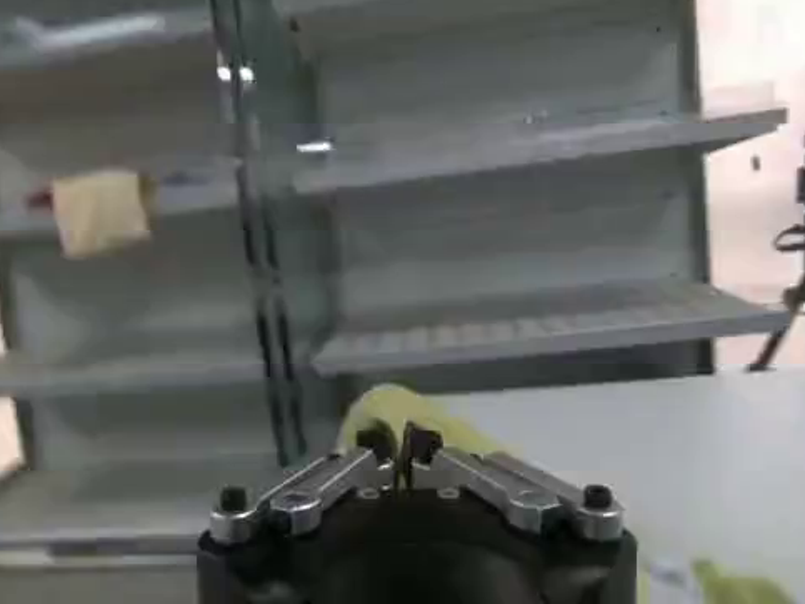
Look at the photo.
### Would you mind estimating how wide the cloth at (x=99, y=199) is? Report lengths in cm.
18.5

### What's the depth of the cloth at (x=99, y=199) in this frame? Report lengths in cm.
110.5

